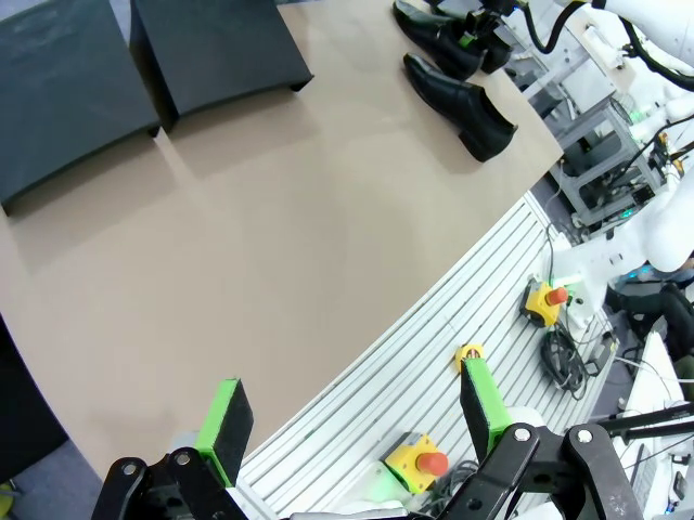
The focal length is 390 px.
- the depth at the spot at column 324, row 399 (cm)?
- The depth is 59.8 cm.
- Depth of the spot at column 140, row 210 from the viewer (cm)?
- Maybe 42.1 cm.
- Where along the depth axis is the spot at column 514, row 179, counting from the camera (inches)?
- Somewhere near 30.8 in.
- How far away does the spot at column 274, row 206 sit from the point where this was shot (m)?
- 0.506 m, roughly.
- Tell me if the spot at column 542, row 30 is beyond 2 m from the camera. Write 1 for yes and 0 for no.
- 1
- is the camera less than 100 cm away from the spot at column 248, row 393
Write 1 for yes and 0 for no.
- 1
